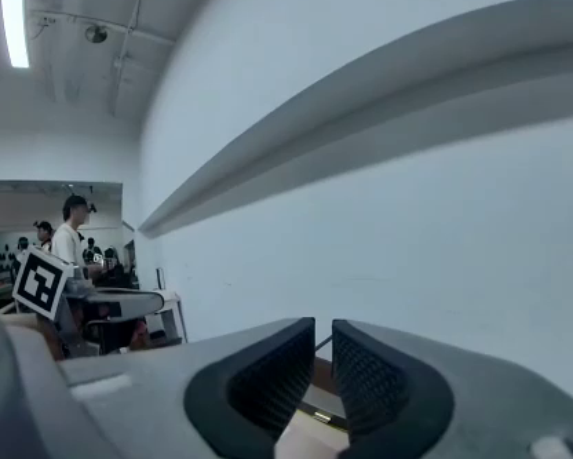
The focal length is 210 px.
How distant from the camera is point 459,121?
0.298 meters

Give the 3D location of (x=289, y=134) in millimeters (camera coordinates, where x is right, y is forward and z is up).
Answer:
(4, 589, 283)

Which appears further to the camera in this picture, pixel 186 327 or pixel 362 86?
pixel 186 327

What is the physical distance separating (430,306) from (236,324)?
89.5 centimetres

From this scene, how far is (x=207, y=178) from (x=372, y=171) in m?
0.745

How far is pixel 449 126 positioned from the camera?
31.4 cm

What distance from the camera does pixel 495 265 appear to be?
0.895 ft

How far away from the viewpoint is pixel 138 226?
247.6 centimetres

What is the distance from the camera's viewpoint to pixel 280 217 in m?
0.705

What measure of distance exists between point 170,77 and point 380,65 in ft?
6.041

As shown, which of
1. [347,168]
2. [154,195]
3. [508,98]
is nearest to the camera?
[508,98]

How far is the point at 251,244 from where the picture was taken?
0.842 meters

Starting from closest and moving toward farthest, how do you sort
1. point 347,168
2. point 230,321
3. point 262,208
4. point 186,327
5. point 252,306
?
point 347,168 → point 262,208 → point 252,306 → point 230,321 → point 186,327

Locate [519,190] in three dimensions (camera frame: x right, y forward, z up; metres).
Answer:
(0.420, 0.230, 0.067)

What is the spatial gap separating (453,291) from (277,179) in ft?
1.988

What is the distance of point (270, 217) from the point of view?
741mm

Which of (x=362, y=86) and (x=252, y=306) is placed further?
(x=252, y=306)

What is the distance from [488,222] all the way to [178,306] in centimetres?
210.2

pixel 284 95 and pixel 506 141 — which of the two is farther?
pixel 284 95

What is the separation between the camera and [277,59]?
44.5 centimetres

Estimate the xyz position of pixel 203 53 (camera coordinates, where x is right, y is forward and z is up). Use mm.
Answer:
(-469, 861, 884)

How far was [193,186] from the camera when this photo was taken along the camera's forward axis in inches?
40.84

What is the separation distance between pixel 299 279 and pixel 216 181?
636 mm
